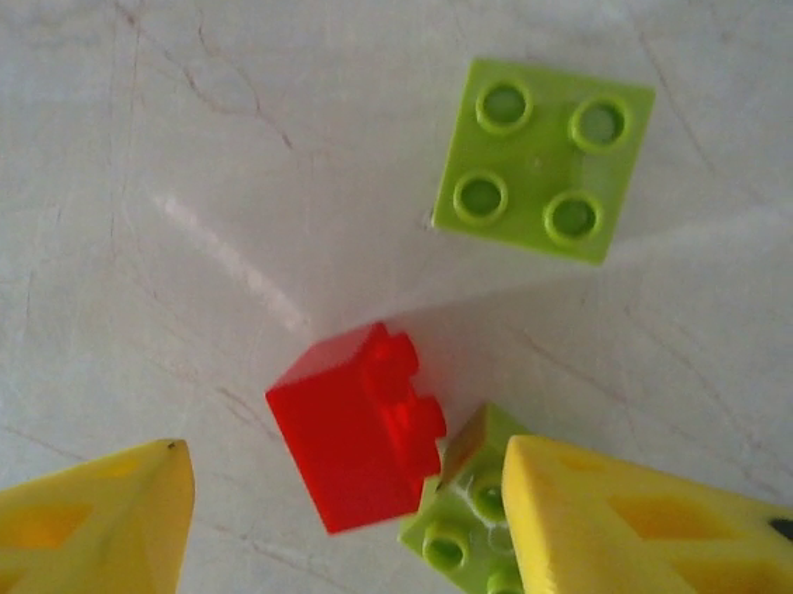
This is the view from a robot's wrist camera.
Measuring each object's horizontal distance from the right edge of the image, which is closer, the lime brick at (545,145) or the red lego at (361,433)?
(a) the lime brick
(b) the red lego
Answer: a
Would pushing the lime brick at (545,145) away from the red lego at (361,433) send it rightward in this image?
(a) yes
(b) no
Answer: a
